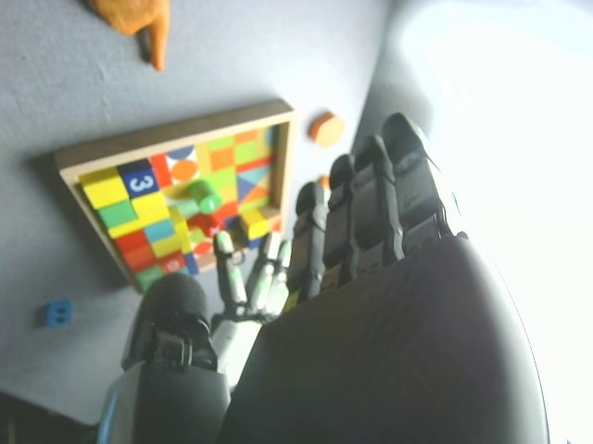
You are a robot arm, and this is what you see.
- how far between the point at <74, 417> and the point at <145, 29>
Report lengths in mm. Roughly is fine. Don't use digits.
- six hundred sixty-four millimetres
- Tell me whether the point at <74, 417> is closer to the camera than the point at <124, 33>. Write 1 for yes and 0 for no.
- 0
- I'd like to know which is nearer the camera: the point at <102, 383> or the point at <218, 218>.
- the point at <218, 218>
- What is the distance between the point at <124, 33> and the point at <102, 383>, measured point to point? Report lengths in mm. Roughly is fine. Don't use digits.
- five hundred fifty millimetres
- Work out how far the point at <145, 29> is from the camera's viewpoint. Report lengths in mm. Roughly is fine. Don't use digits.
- two hundred twenty-three millimetres
